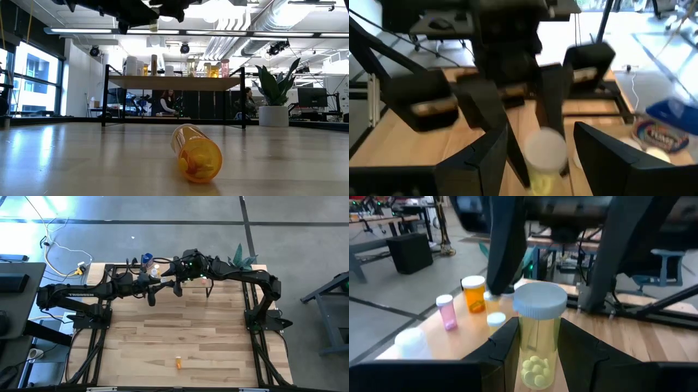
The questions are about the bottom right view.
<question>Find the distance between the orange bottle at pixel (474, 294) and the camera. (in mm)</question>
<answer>354 millimetres.</answer>
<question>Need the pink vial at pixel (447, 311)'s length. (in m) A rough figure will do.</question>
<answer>0.06 metres.</answer>
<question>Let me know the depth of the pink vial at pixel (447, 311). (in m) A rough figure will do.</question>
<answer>0.30 metres.</answer>
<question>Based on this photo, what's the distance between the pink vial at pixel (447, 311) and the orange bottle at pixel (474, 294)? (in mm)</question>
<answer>67 millimetres.</answer>
